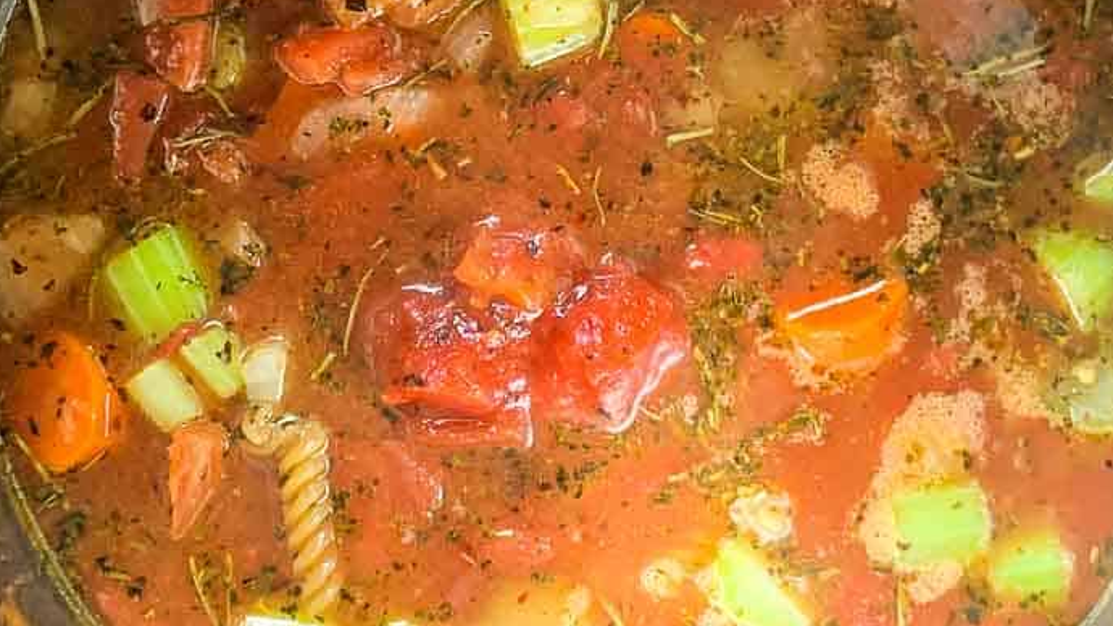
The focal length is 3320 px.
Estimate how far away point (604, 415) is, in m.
0.592
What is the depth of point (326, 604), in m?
0.591
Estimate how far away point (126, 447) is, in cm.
59.1
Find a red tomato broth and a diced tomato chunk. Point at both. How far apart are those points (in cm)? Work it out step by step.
Red tomato broth: at (628, 234), depth ≈ 59.0 cm
Diced tomato chunk: at (615, 347), depth ≈ 58.8 cm
Difference across the image ≈ 2.0 cm
Depth difference = 59.0 - 58.8 = 0.2 cm
Straight-line distance = √(difference across the image² + depth difference²) = √(2.0² + 0.2²) = 2.0 cm
